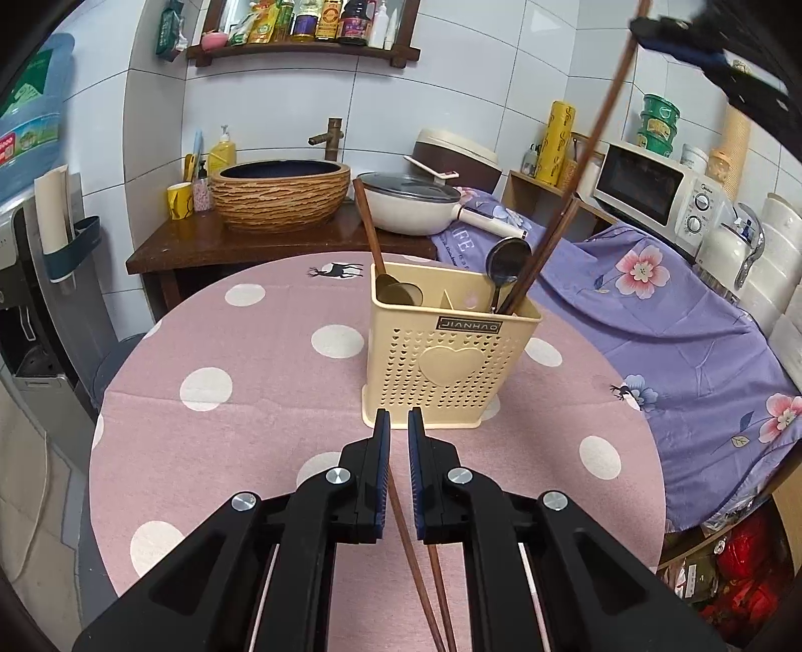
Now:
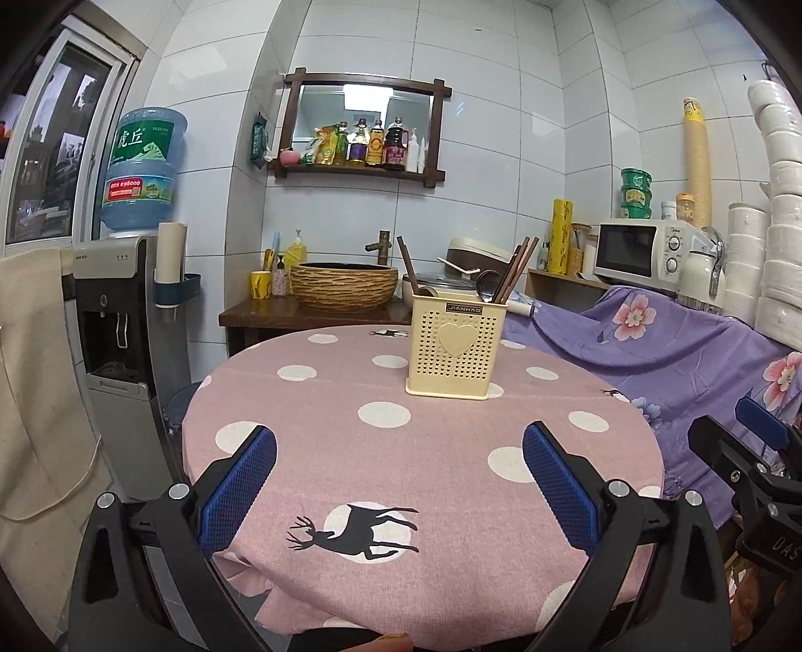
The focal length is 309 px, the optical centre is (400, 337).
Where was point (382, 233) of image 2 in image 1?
[332, 122]
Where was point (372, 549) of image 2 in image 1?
out of view
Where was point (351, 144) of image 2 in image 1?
[297, 17]
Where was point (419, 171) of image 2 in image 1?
[386, 47]
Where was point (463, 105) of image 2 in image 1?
out of view
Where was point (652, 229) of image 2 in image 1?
[677, 175]
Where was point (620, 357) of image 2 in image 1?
[621, 317]
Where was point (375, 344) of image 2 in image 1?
[317, 299]
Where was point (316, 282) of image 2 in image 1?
[239, 199]
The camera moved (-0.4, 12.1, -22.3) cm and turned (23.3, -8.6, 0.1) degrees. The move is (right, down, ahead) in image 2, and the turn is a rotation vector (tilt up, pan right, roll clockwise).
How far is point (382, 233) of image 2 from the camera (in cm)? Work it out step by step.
In image 1: (332, 122)
Lens distortion: too large to triangulate
Depth by eye ≈ 121.7 cm
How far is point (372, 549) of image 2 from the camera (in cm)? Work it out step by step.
In image 1: out of view, so can't triangulate
Depth by eye ≈ 19.8 cm
